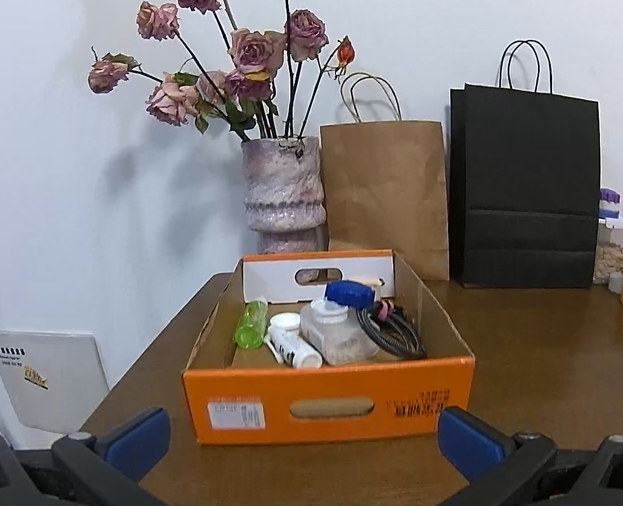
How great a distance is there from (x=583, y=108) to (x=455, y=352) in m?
0.529

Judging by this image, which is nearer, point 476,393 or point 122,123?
point 476,393

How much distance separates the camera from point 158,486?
26.7cm

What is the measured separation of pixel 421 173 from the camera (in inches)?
26.51

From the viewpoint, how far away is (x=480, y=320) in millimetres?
529

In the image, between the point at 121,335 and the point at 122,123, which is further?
the point at 121,335

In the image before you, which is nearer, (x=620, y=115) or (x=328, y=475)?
(x=328, y=475)

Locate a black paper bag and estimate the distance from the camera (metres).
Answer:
(526, 195), 0.613 metres

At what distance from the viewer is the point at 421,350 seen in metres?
0.426

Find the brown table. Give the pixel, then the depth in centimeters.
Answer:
(560, 358), 41.4 centimeters

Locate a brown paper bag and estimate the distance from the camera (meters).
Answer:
(383, 195), 0.687 meters

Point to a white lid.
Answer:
[329,312]

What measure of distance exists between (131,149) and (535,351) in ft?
2.580

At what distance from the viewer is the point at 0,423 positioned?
104.3 cm

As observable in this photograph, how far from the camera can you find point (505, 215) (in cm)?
62.3

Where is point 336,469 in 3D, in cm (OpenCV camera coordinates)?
(1.9, 16.0, 28.3)

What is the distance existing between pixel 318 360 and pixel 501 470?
0.351 m

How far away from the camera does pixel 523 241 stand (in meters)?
0.627

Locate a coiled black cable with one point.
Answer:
(392,327)

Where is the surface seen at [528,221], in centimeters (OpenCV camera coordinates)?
(35.2, -6.0, 62.0)

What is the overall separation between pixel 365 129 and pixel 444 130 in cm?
15.1

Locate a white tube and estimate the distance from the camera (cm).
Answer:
[296,350], 42.1 cm

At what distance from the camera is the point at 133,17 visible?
708 millimetres
